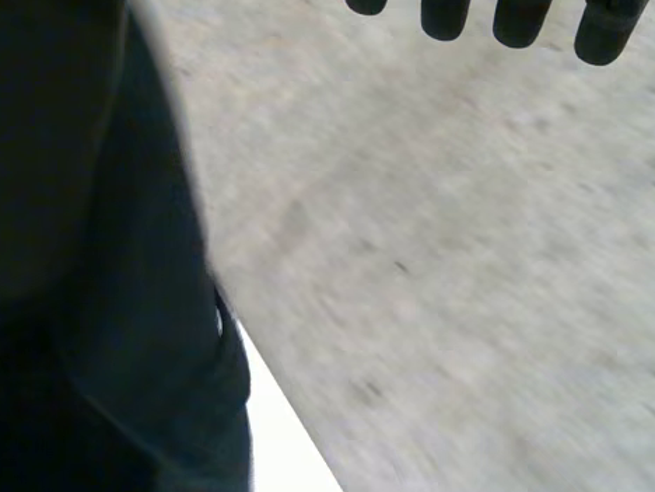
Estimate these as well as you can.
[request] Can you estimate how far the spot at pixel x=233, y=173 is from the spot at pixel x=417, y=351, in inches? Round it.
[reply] 11 inches
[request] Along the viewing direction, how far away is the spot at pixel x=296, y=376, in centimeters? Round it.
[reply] 55 centimeters
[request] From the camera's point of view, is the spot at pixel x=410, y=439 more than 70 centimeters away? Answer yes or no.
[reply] no
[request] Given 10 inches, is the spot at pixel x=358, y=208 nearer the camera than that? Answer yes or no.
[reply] no
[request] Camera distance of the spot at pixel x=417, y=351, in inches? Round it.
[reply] 20 inches
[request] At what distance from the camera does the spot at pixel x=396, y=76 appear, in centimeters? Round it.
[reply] 56 centimeters
